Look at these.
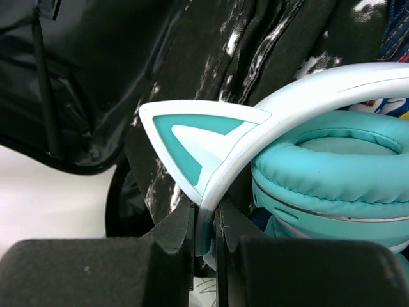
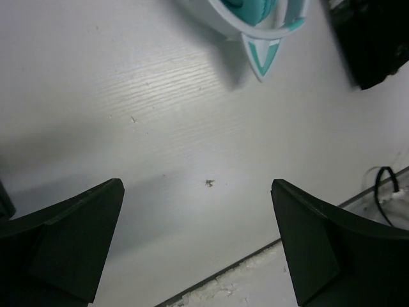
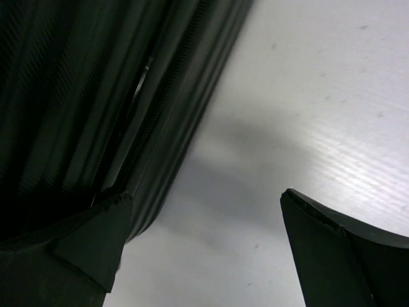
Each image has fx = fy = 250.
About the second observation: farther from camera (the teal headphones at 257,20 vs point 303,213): teal headphones at 257,20
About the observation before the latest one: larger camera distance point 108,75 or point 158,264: point 158,264
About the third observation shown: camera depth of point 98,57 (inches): 4.1
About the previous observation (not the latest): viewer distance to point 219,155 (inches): 11.3
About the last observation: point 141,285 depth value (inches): 10.6
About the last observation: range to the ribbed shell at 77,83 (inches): 4.1
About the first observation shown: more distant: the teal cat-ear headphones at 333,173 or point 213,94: point 213,94
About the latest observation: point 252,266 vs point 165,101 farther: point 252,266
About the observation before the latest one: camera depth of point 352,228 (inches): 2.9
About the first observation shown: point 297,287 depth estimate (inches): 1.2
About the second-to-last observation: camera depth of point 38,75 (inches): 8.3
